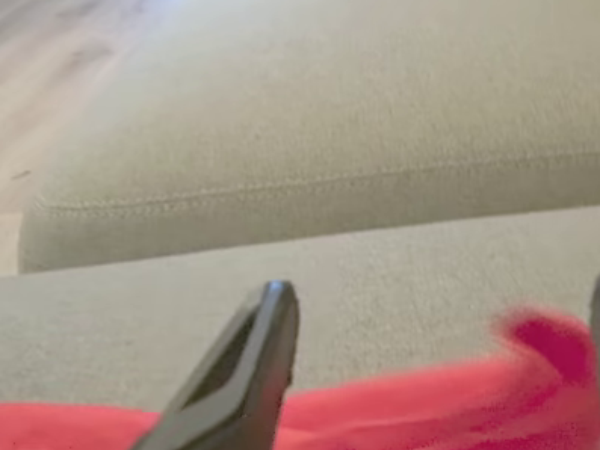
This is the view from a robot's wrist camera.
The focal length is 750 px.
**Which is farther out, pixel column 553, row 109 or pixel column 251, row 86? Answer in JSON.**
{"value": "pixel column 251, row 86"}

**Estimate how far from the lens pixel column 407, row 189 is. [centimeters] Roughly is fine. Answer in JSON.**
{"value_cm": 50}

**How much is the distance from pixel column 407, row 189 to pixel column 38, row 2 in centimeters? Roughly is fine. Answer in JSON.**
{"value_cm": 240}

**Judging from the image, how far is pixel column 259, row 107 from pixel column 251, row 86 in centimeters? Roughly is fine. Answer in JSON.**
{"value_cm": 3}

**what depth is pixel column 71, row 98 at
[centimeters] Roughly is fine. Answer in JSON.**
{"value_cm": 176}

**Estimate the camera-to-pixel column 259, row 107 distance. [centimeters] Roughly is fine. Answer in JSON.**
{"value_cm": 57}

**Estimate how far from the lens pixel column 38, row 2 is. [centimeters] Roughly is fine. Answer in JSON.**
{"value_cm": 261}

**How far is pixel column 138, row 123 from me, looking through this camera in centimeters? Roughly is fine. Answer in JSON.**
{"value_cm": 60}

